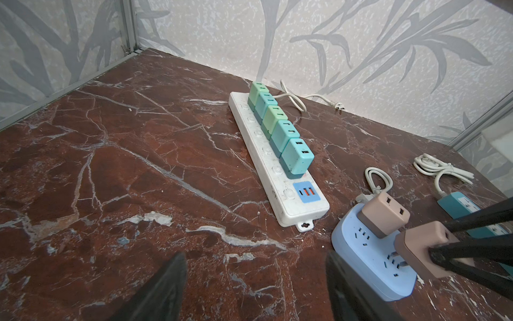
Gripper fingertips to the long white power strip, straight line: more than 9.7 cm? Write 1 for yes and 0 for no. 1
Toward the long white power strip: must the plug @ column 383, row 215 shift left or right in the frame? left
